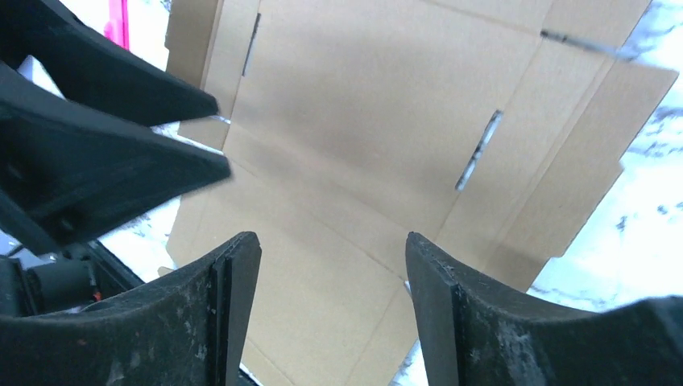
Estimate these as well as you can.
What distance separates point (487, 226) from the camera? Answer: approx. 20.2 centimeters
If I'm looking through this camera, how far away is point (443, 39)? Answer: approx. 20.5 centimeters
how far is point (77, 172) from point (443, 39) in real life Answer: approx. 19.8 centimeters
Depth to point (213, 201), please. Answer: approx. 32.4 centimeters
Depth reading at point (330, 69)? Answer: approx. 24.6 centimeters
